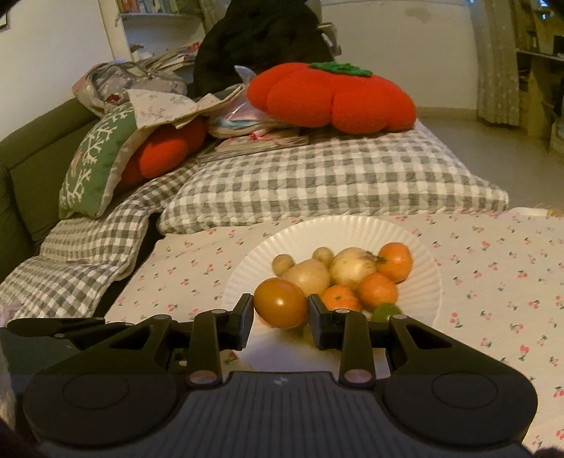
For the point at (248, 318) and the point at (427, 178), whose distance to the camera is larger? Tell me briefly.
The point at (427, 178) sits farther back.
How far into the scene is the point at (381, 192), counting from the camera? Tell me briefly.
That's 35.2cm.
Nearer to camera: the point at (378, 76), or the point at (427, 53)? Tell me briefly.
The point at (378, 76) is closer to the camera.
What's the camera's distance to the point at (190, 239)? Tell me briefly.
Around 43.2cm.
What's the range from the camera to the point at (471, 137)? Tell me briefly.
Estimated at 135.4cm.
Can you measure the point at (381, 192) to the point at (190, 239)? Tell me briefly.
Around 31.6cm, point to point.
